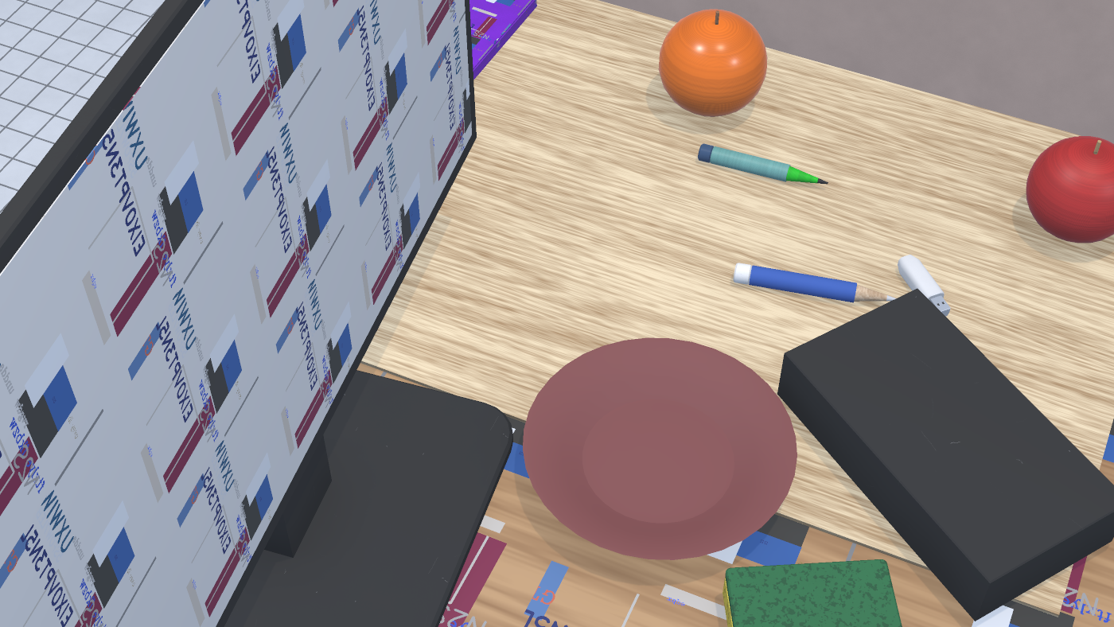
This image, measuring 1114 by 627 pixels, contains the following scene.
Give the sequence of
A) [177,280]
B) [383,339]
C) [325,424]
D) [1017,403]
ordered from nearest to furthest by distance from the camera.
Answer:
[177,280] → [325,424] → [1017,403] → [383,339]

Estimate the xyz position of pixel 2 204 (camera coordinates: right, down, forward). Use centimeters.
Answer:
(-77.5, -15.2, 220.3)

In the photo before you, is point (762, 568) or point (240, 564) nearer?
point (240, 564)

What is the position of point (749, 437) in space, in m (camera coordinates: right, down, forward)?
(0.114, 0.073, 0.935)

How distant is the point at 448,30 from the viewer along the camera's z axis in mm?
899

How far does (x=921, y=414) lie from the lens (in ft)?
2.97

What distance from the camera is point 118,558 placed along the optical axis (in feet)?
2.11

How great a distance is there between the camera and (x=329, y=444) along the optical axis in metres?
0.93

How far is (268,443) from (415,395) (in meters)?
0.19

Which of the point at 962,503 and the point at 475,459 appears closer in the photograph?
the point at 962,503

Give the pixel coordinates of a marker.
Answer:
[754,165]

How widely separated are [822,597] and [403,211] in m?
0.32

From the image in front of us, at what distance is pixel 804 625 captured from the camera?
838mm

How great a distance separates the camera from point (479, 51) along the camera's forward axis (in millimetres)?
1167

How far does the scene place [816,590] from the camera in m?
0.85

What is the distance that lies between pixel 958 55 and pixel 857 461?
656 millimetres

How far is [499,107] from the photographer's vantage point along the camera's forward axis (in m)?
1.14

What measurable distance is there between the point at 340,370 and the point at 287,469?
70 millimetres
